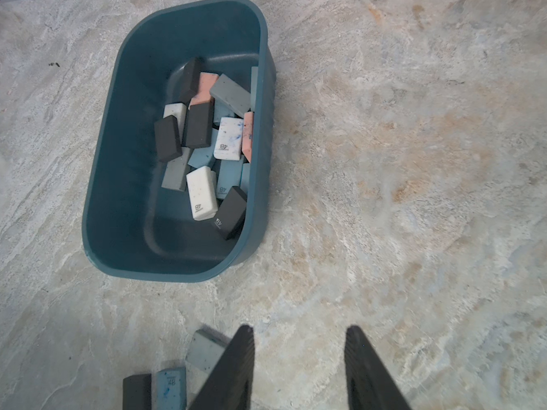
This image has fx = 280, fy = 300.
The sideways direction that takes the gripper toward the pink eraser near (x=208, y=79) is left.
The pink eraser near (x=208, y=79) is the target; the vertical direction the white sleeved eraser near (x=200, y=180) needs to travel in the image is up.
As seen in the photo, from the white sleeved eraser near (x=200, y=180) the gripper is off to the right.
The displacement taking the pink eraser near (x=208, y=79) to the black eraser near (x=167, y=135), expressed in the camera's left/right, up/down and forward/back, is 3.8 cm left, 6.2 cm down and 1.7 cm back.
